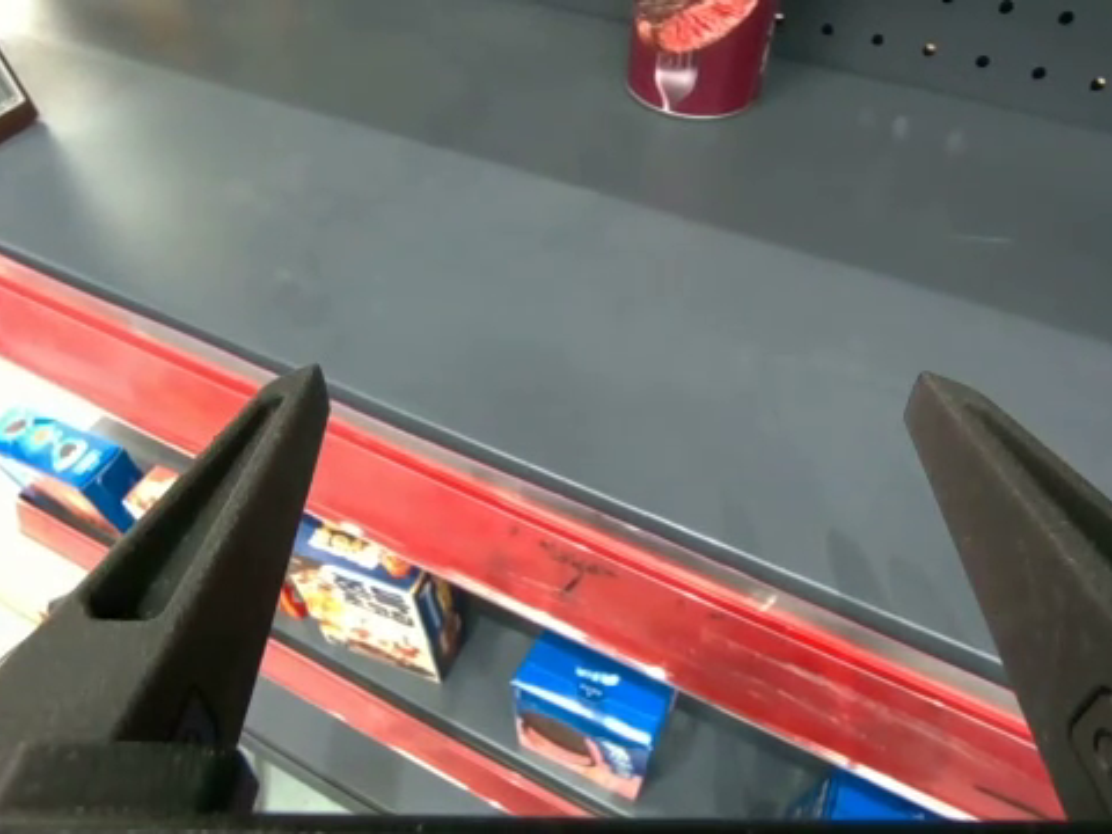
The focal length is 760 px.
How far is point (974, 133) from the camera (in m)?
0.355
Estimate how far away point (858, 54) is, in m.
0.385
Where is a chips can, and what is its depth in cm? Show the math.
Position in the image: (700, 54)
Edges: (628, 59), (767, 59)
Size in the image = 767 − 628 = 139 px
Physical size ≈ 6.5 cm
Depth = focal length × physical size / size in the image = 760 × 6.5 / 139 = 35.5 cm
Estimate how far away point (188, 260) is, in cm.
29.8
